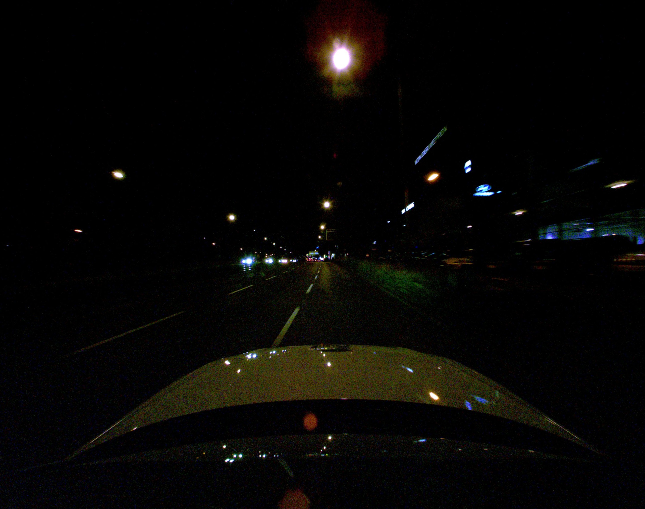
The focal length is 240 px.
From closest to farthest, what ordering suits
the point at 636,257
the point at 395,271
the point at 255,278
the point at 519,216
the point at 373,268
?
1. the point at 636,257
2. the point at 395,271
3. the point at 255,278
4. the point at 373,268
5. the point at 519,216

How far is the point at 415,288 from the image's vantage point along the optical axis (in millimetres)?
7886

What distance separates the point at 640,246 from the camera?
25.4 feet

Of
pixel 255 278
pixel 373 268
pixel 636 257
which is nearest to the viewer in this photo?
pixel 636 257

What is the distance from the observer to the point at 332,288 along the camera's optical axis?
1102 centimetres

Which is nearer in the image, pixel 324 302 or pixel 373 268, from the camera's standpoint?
pixel 324 302

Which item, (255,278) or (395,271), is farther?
(255,278)

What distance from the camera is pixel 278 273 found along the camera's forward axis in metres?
21.2

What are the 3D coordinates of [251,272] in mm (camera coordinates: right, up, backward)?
(-6864, -1766, -21913)

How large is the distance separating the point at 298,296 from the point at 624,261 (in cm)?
1011

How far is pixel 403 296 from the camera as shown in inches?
306

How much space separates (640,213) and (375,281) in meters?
30.1

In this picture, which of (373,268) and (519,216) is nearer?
(373,268)

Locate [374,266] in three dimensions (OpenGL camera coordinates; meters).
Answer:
(3.54, -0.99, -17.94)

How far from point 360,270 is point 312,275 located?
4112 millimetres

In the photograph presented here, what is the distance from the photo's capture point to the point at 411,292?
25.5 feet

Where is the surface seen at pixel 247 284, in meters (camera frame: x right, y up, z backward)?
(-4.39, -1.68, -13.25)

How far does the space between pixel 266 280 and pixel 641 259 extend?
15.3m

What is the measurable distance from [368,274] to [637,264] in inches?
469

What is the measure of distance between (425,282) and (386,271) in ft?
15.3

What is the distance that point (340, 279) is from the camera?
15254mm

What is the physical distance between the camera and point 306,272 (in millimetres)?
22224

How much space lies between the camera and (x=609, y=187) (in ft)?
47.6
